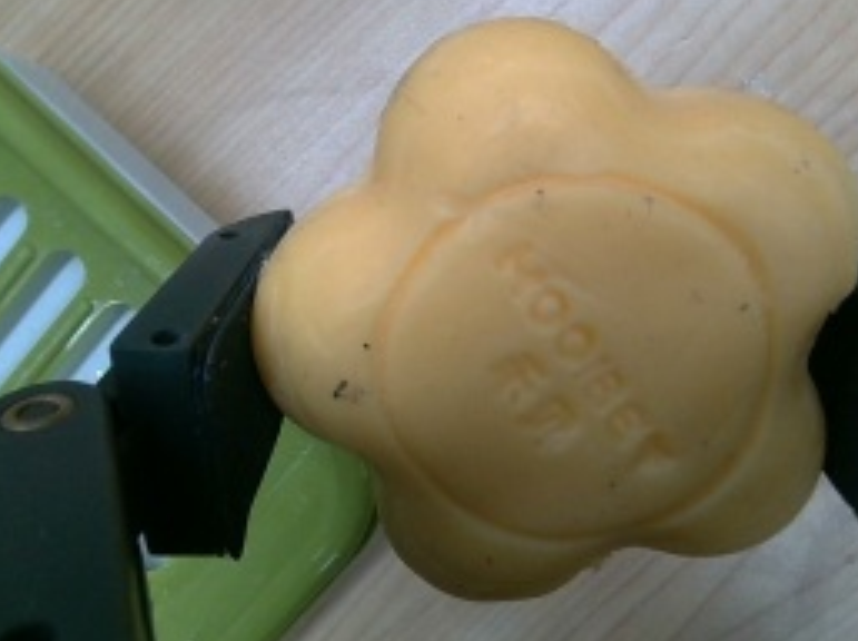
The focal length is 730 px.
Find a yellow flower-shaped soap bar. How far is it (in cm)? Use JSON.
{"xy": [545, 305], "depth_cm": 6.1}
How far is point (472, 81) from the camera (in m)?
0.062
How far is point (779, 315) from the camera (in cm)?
6.3
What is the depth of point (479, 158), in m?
0.061
